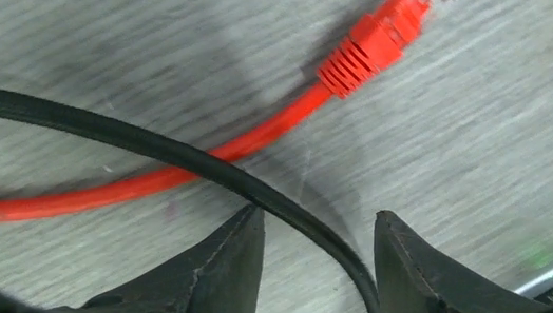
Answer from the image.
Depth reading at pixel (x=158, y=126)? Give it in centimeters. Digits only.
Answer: 14
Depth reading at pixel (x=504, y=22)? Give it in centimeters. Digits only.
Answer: 15
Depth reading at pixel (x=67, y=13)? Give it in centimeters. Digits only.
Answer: 12
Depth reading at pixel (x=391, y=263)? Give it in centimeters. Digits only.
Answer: 12
